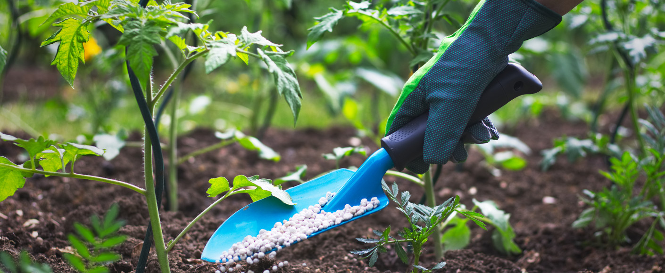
Does the hairy stem at [173, 151] fall at a range of less than 50 inches from the camera? -> yes
From where this photo was taken, how far away is the blue garden trowel at [366, 174]? -> about 19.6 inches
Which has more distance from the camera: the green leaf at [284, 78] or the black rubber handle grip at [485, 106]? -> the black rubber handle grip
Which is at a greater distance from the camera, pixel [604, 210] or pixel [235, 226]? -> pixel [604, 210]
need distance the blue garden trowel at [366, 174] to pixel [235, 226] -> about 4.7 inches
Quick one: depth of pixel [287, 213]? -> about 19.9 inches
